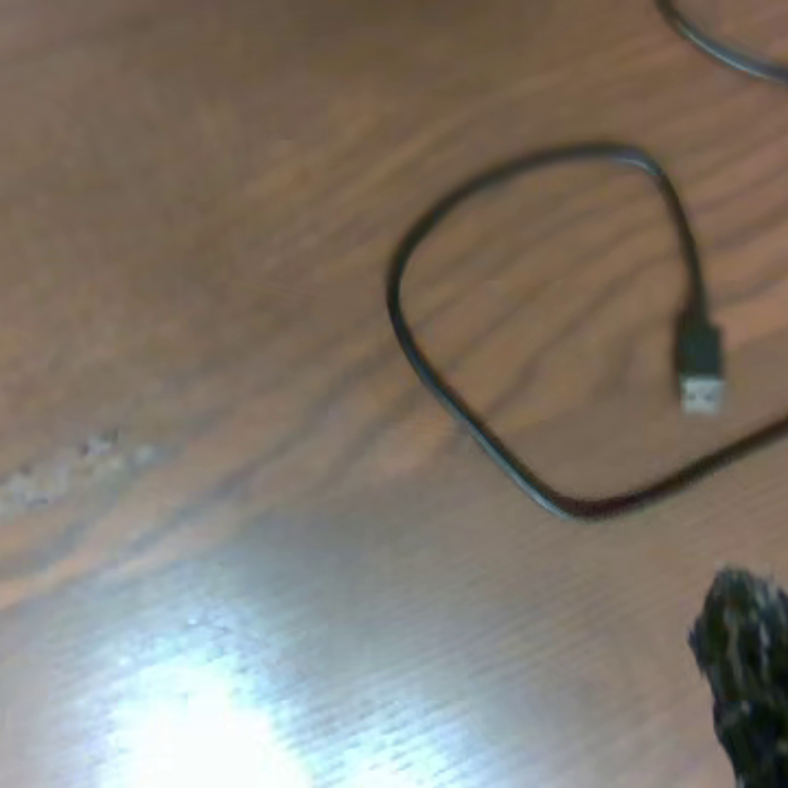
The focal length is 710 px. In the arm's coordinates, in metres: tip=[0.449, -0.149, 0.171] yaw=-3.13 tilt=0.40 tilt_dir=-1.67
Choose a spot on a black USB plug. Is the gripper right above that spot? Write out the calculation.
Black USB plug: pixel (701, 335)
Spot straight below the gripper: (301, 467)
Error right in the image ~ 0.154 m
Error up in the image ~ 0.052 m
Image right, in the arm's axes = (cos(yaw), sin(yaw)) = (cos(-3.13), sin(-3.13)) = (-1.000, -0.012)
Image up, in the arm's axes = (-sin(yaw), cos(yaw)) = (0.012, -1.000)
Move = error right * image right + error up * image up = 0.154 * (-1.000, -0.012) + 0.052 * (0.012, -1.000) = (-0.153, -0.054) m
Goal = tip + move = (0.449, -0.149) + (-0.153, -0.054) = (0.296, -0.203) m
Distance to move = sqrt((-0.153)**2 + (-0.054)**2) = 0.162 m
Lined up (within 0.02 m)? 0.162 >= 0.02, so no
